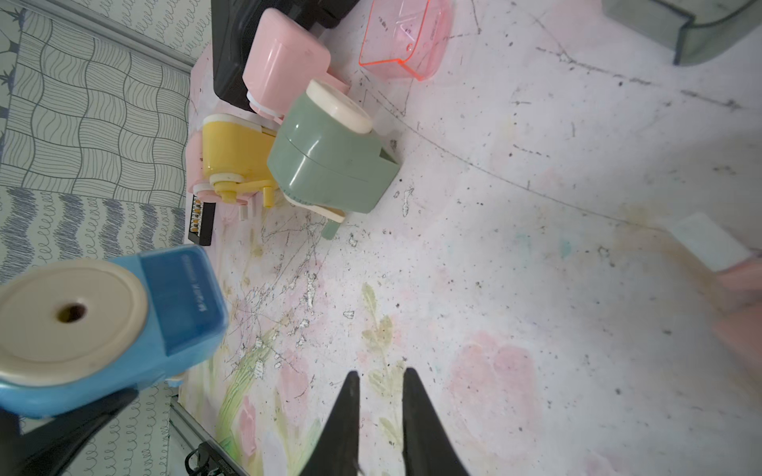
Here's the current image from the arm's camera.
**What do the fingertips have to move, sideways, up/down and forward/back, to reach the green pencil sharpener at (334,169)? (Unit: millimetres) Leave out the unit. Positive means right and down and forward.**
[-30, -44, 114]

